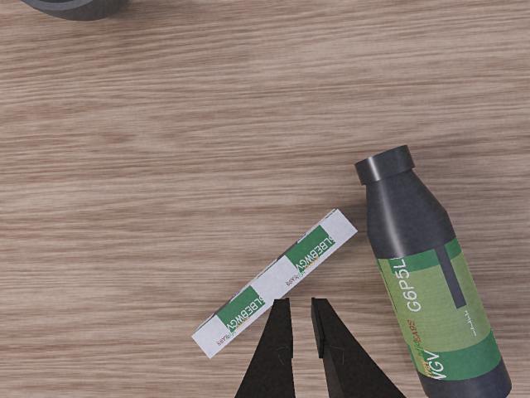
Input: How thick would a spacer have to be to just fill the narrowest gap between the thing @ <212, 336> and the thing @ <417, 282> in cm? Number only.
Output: 0.5
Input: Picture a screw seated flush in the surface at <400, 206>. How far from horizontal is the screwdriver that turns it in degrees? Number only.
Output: 67
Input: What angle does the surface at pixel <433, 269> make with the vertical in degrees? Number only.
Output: 86
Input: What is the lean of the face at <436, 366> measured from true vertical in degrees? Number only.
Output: 47
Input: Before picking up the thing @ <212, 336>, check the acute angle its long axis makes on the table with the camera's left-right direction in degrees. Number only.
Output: 41
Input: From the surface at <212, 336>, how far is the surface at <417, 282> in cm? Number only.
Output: 11.8
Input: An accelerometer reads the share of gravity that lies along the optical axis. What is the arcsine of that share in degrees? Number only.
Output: 85
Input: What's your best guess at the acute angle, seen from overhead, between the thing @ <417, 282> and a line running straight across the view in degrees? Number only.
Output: 71
